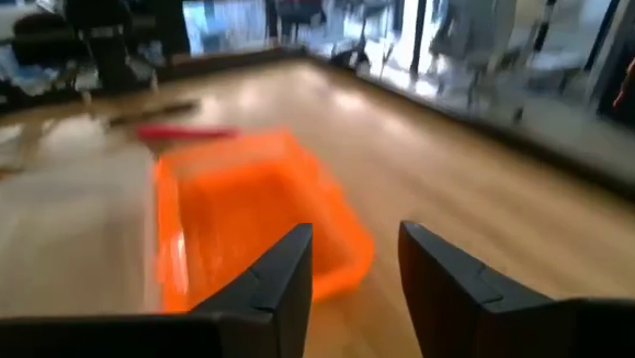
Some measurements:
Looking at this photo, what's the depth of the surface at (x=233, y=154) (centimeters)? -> That's 36.6 cm.
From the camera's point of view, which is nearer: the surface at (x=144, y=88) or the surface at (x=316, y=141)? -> The surface at (x=316, y=141) is closest.
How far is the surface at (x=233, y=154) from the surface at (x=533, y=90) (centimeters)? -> Roughly 314.6 cm in a straight line.
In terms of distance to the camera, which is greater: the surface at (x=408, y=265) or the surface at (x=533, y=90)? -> That's the surface at (x=533, y=90).
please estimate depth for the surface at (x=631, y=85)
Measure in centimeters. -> About 221.1 cm from the camera.
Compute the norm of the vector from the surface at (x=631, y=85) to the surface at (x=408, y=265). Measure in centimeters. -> Best guess: 296.3 cm.
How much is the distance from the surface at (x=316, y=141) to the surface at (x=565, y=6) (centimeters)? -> My estimate is 373.5 cm.
